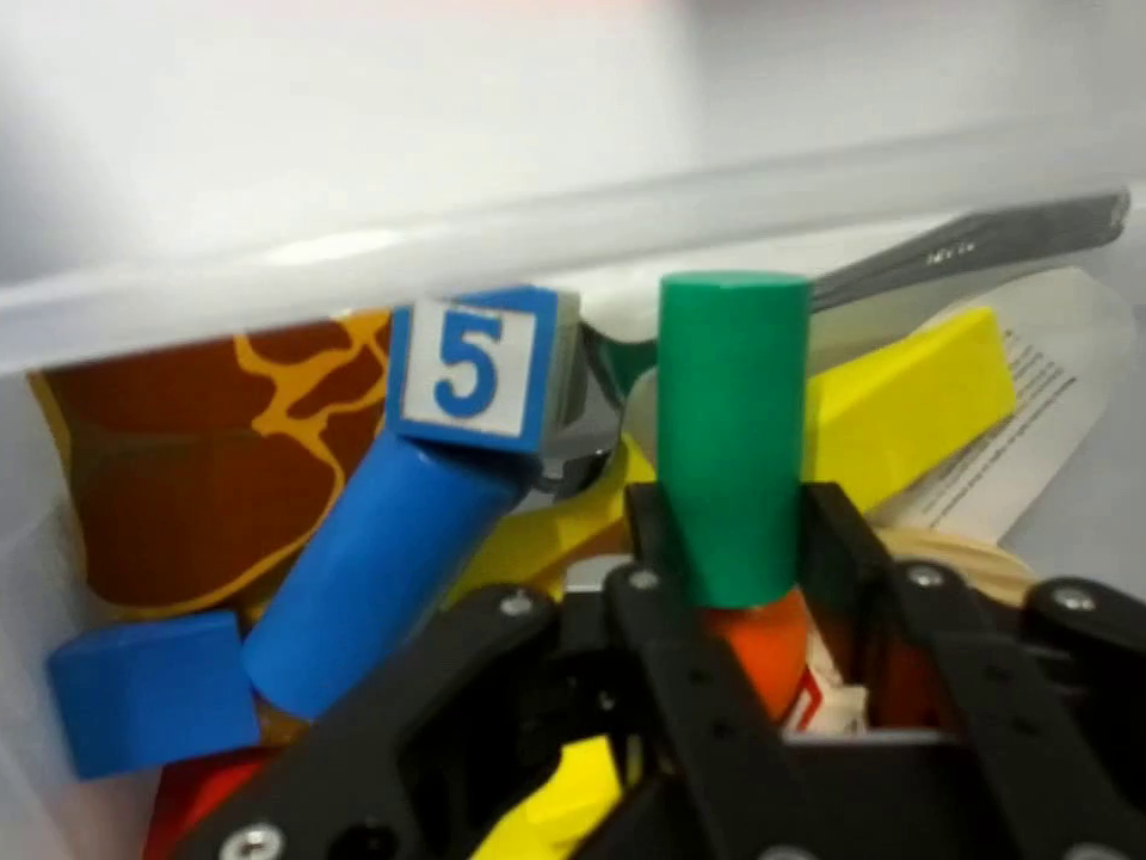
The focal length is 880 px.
I need the length of the green cylinder at x=732, y=393.
6.2 cm
Quick check: width of the green cylinder at x=732, y=393?
2.7 cm
Give an estimate of the distance between the number block at x=468, y=368 and the blue cylinder at x=379, y=572.
4.4 cm
Identify whichever of the yellow block at x=911, y=407 and the green cylinder at x=732, y=393 lies farther from the camera.
The yellow block
how far away is the number block at x=468, y=368 from the camera in this shot
15.6 cm
